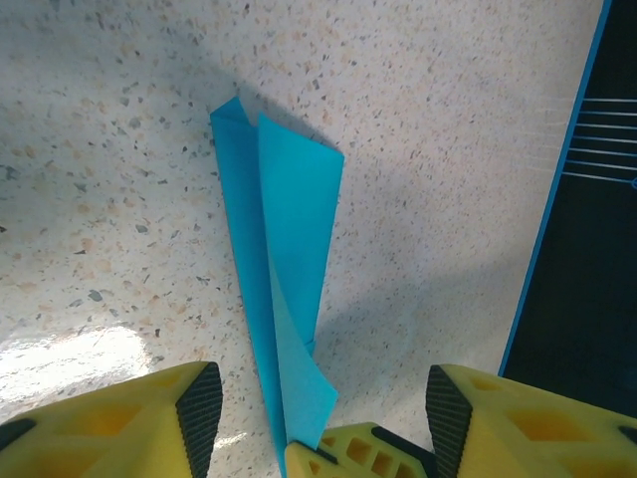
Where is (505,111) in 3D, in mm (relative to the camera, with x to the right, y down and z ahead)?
(168, -114, 346)

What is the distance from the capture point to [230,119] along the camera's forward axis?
0.147 metres

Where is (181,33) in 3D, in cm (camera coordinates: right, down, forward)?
(-4.5, -6.7, 12.6)

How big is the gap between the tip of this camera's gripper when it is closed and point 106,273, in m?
0.084

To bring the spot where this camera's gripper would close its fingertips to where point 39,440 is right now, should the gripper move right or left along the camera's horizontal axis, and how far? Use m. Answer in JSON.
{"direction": "left", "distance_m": 0.043}

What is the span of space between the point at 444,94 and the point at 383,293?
5.57 inches

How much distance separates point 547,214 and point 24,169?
657mm

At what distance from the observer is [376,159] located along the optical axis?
0.732 ft

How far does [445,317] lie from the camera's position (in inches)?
14.53

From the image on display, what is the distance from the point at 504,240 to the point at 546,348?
0.935 feet

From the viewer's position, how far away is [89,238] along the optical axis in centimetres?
12.2

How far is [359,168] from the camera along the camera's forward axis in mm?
214

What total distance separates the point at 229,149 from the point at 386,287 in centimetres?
16.2

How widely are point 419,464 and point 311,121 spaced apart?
0.544ft

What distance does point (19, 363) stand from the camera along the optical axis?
0.117 metres

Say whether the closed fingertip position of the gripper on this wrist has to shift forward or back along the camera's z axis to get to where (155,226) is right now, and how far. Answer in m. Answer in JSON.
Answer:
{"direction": "forward", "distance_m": 0.044}

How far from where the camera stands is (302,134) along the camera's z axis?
17.6 centimetres

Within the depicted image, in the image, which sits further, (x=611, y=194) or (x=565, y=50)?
(x=611, y=194)

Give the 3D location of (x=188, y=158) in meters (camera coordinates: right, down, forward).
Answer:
(-0.047, -0.029, 0.140)

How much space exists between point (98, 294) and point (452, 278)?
0.301 meters

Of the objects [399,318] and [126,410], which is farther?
[399,318]

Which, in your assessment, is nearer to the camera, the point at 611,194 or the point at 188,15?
the point at 188,15

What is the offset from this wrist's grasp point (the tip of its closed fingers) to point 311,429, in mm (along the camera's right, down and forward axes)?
(-5, 55, 87)

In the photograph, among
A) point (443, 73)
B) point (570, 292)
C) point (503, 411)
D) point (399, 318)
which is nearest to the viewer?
point (503, 411)

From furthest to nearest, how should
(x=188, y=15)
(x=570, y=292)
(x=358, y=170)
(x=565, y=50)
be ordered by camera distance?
(x=570, y=292) → (x=565, y=50) → (x=358, y=170) → (x=188, y=15)

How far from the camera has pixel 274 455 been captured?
0.740 feet

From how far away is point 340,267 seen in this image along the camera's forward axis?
225 mm
